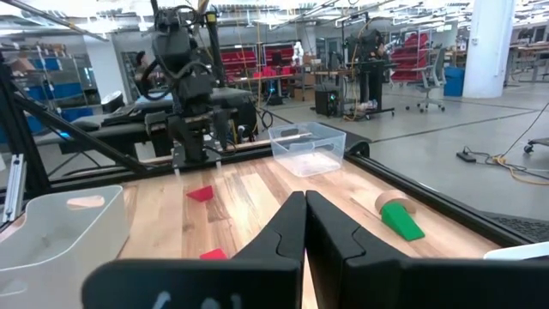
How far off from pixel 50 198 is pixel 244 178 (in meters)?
0.361

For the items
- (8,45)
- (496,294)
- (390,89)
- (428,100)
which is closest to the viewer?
(496,294)

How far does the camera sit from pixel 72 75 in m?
4.045

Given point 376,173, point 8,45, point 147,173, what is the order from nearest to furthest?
1. point 376,173
2. point 147,173
3. point 8,45

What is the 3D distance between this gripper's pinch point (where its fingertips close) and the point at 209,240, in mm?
358

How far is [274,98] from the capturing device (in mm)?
4939

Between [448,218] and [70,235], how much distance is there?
2.002ft

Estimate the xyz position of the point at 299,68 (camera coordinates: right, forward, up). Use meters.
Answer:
(0.369, 4.824, 1.516)

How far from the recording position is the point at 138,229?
47.5 centimetres

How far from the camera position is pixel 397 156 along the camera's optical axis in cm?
311.0

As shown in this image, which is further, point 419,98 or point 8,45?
point 419,98

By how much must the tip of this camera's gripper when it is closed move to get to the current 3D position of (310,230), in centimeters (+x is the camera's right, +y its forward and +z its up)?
(-0.1, -2.3, -0.5)

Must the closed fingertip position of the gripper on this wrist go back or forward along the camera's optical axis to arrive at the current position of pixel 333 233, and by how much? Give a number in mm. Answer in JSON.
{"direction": "back", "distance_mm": 39}

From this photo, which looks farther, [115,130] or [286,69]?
[286,69]

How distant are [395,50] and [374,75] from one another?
2.465ft

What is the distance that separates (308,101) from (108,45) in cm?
333.7

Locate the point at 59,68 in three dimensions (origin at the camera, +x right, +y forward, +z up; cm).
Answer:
(-317.5, 397.5, 126.4)

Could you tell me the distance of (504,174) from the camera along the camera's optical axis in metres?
2.472

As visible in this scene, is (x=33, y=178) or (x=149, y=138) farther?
(x=149, y=138)

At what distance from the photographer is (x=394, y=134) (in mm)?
3919

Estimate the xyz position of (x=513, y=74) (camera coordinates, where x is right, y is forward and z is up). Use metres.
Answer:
(4.901, 5.731, 1.696)

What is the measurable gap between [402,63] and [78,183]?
218.19 inches

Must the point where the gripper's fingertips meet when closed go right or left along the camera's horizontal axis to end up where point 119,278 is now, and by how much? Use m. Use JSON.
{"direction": "left", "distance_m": 0.031}

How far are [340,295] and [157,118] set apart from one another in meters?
0.497

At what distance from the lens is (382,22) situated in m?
4.909

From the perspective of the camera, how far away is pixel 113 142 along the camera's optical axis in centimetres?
104.4

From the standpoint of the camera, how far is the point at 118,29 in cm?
407.6
